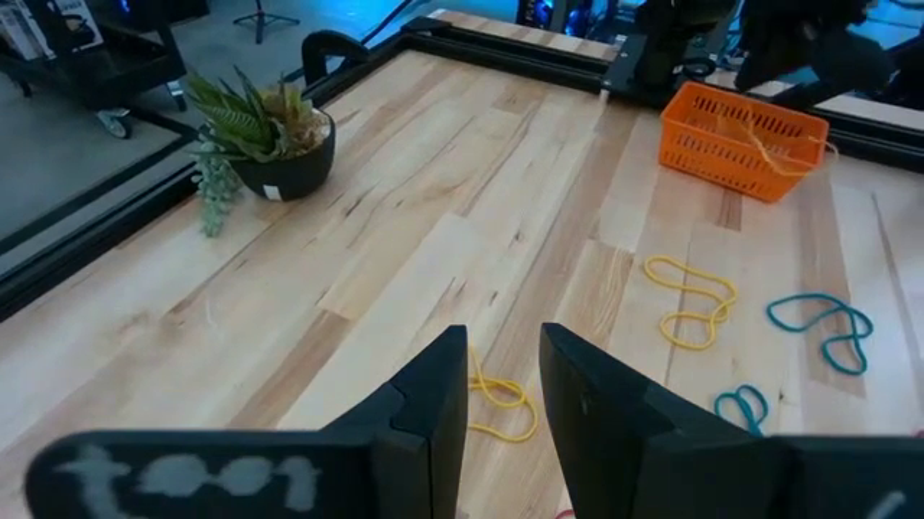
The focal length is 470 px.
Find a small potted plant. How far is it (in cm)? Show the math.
Location: (267, 134)
Opposite edges: (197, 154), (334, 147)
Size in pixels = √((334 − 197)² + (154 − 147)²) = 137 px
Physical size ≈ 11.4 cm
Depth = focal length × physical size ÷ size in pixels = 470 × 11.4 ÷ 137 = 39.1 cm
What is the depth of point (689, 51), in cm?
67.8
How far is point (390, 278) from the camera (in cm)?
38.4
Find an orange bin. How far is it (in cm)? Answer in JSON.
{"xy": [732, 117], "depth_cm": 54.0}
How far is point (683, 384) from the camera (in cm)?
32.8
